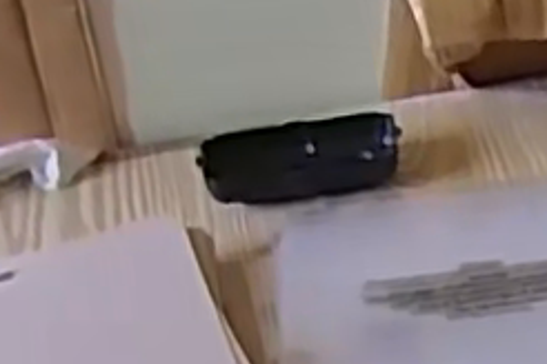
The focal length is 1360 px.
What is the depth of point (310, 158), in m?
0.745
